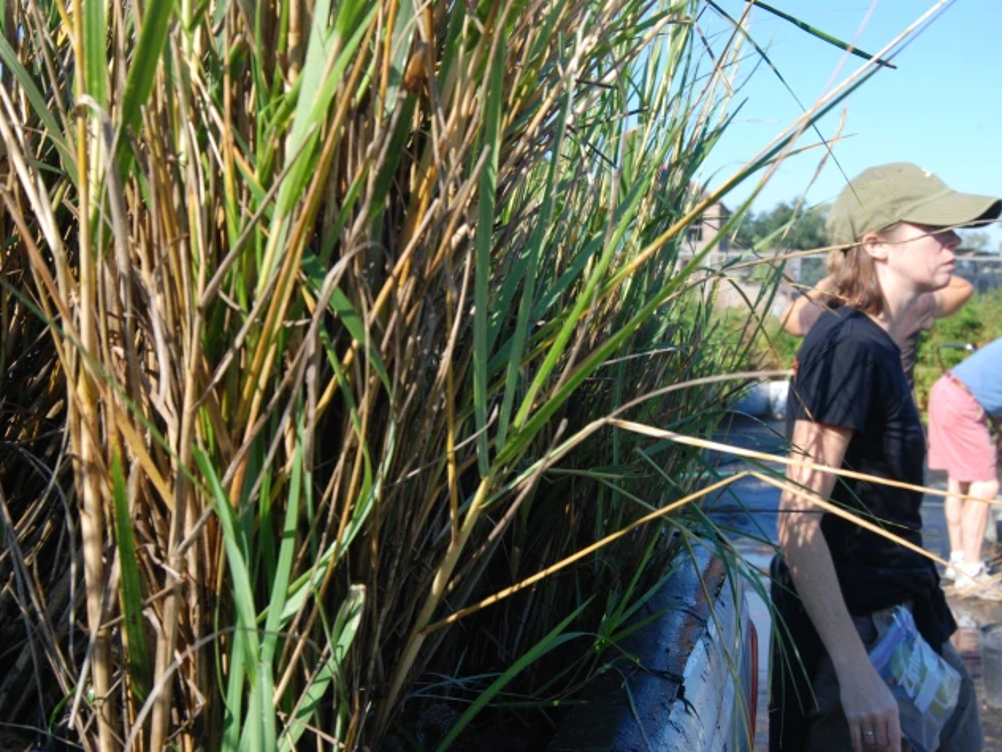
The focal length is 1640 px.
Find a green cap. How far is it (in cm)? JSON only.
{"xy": [902, 203], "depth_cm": 287.7}
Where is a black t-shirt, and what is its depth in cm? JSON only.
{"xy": [877, 448], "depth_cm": 273.1}
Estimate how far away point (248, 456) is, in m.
1.779
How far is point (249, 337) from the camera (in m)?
1.776
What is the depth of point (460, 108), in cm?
178.1
